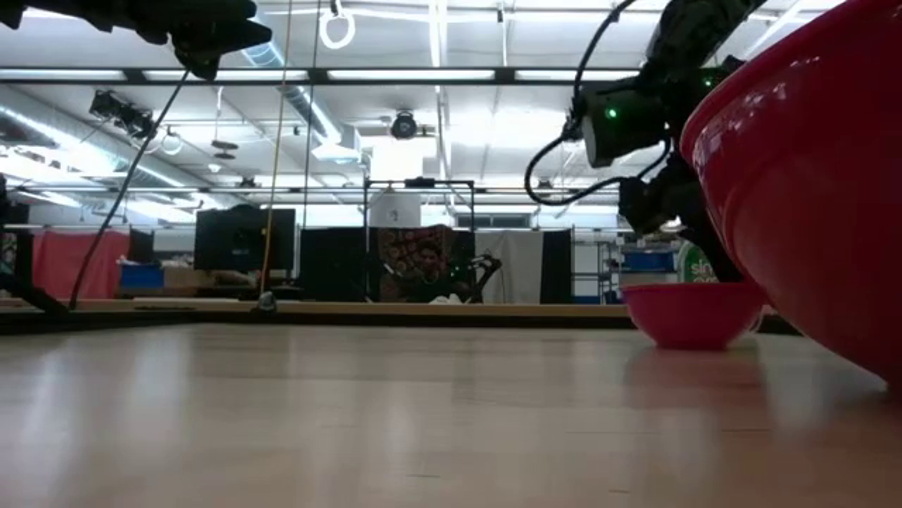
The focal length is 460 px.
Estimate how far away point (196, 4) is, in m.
0.361
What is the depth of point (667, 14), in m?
0.408
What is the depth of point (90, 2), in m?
0.371
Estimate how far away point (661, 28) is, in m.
0.412
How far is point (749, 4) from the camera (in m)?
0.407
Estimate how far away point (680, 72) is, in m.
0.437
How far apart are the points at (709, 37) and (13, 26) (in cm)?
59.5
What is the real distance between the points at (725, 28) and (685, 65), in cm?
4.0
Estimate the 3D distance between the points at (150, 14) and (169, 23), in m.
0.015
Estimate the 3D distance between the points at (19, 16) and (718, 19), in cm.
60.0
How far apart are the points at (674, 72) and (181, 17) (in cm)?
43.4
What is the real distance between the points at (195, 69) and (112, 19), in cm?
8.2
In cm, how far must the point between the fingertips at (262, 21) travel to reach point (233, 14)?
2.9
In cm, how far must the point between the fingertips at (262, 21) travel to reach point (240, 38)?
3.4
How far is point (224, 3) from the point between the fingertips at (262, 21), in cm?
3.6
